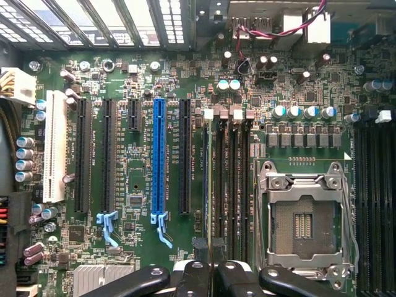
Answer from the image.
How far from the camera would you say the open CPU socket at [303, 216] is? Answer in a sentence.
Seen from the camera, the open CPU socket at [303, 216] lies at a depth of 19.6 centimeters.
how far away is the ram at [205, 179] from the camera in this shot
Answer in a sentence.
The distance between the lens and the ram at [205, 179] is 19.7 centimeters.
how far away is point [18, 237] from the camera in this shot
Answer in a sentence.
From the viewpoint of this photo, point [18, 237] is 18.1 centimeters away.
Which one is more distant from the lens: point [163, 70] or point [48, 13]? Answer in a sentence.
Between point [163, 70] and point [48, 13], the one lying at greater depth is point [163, 70].
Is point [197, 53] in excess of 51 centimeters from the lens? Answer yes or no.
No
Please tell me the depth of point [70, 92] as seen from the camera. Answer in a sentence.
The distance from the camera to point [70, 92] comes out to 19.0 centimeters.
